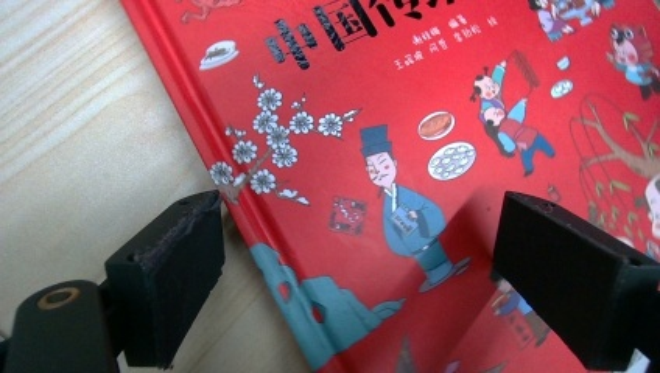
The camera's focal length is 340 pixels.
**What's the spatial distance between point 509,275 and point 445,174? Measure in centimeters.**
Just about 3.1 cm.

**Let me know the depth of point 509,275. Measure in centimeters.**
The camera is 8.7 cm from point 509,275.

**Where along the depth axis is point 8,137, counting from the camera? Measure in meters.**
0.099 m from the camera.

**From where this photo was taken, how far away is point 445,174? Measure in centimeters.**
Around 9.6 cm.

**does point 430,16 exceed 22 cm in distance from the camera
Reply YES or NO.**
NO.

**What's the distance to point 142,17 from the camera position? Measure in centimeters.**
That's 9.4 cm.

